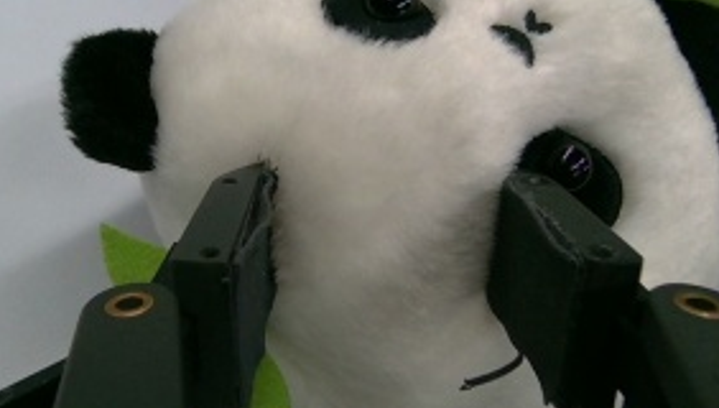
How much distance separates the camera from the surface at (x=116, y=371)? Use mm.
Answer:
58 millimeters
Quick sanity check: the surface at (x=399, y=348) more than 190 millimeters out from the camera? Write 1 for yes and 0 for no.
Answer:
0
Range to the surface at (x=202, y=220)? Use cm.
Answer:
8.0 centimeters
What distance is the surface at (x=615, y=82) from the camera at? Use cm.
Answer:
12.3 centimeters
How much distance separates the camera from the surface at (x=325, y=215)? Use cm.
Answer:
11.1 centimeters
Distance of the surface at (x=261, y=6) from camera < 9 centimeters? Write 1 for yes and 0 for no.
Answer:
0
